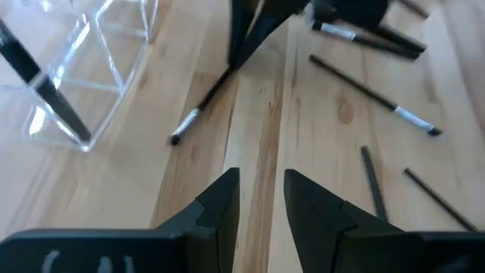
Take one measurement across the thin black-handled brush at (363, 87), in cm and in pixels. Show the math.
Real size ≈ 15.3 cm
Opposite edges: (310, 55), (439, 134)
Size in pixels = √((439 − 310)² + (134 − 55)²) = 151 px
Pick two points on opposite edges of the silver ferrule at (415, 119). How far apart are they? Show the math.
Real size ≈ 4.0 cm
Opposite edges: (396, 109), (431, 129)
Size in pixels = √((431 − 396)² + (129 − 109)²) = 40 px
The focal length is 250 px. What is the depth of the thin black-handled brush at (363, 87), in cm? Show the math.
Distance = focal length × real size ÷ size in pixels = 250 × 15.3 ÷ 151 = 25.3 cm
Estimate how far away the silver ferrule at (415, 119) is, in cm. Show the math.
Distance = focal length × real size ÷ size in pixels = 250 × 4.0 ÷ 40 = 25.0 cm
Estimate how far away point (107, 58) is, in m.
0.224
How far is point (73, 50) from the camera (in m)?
0.221
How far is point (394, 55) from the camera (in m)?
0.289
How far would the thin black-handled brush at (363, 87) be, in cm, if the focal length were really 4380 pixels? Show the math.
Distance = focal length × real size ÷ size in pixels = 4380 × 15.3 ÷ 151 = 443.8 cm
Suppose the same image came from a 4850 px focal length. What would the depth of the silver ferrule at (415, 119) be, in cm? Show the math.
Distance = focal length × real size ÷ size in pixels = 4850 × 4.0 ÷ 40 = 485.0 cm
